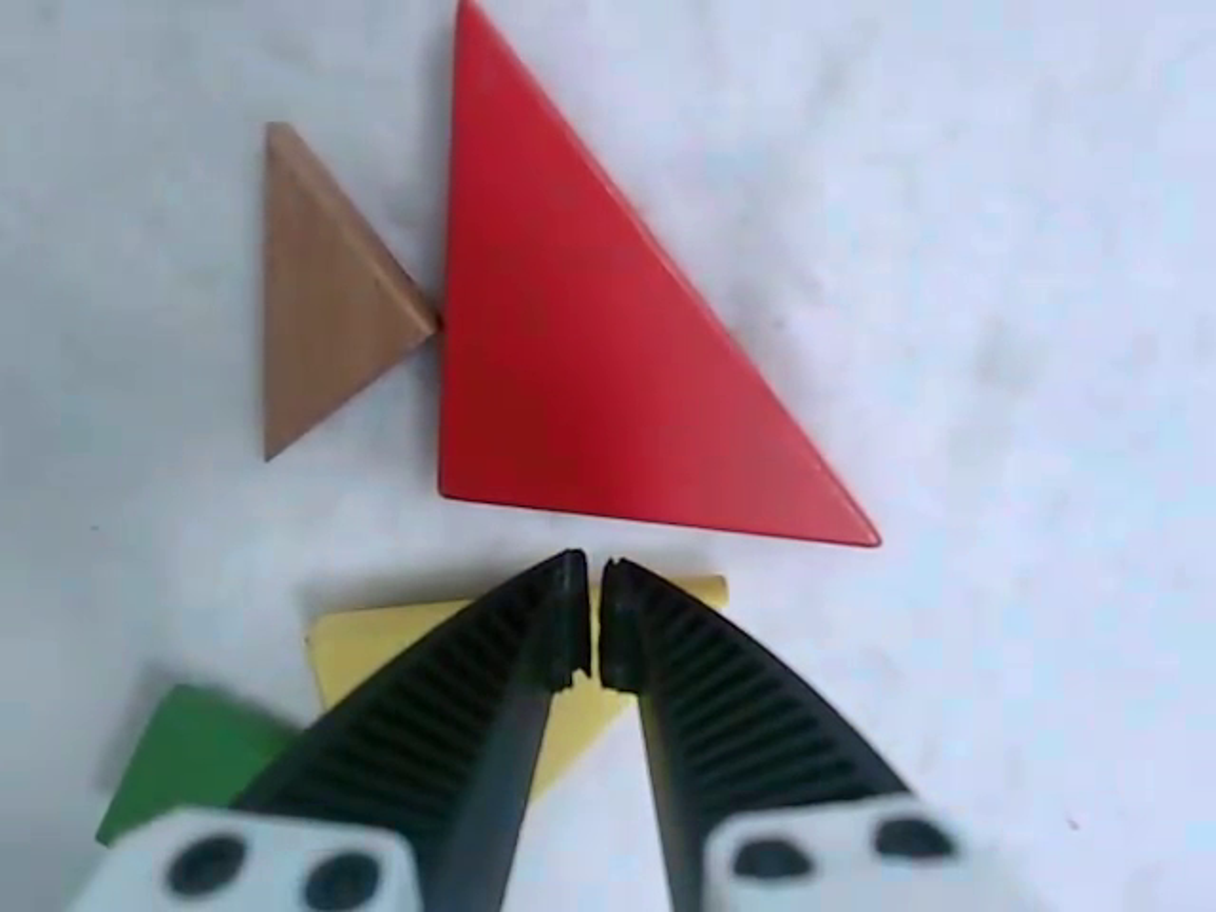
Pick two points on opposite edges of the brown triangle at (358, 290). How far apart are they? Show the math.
Actual size ≈ 2.1 cm
Edge pixels: (263, 290), (418, 290)
Apparent size = 418 - 263 = 155 px
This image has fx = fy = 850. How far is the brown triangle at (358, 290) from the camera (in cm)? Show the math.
Depth = focal length · actual size / apparent size = 850 · 2.1 / 155 = 11.5 cm
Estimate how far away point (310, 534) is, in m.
0.137
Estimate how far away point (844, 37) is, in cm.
10.9
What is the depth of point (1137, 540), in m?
0.130
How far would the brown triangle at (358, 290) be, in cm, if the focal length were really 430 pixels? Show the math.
Depth = focal length · actual size / apparent size = 430 · 2.1 / 155 = 5.8 cm
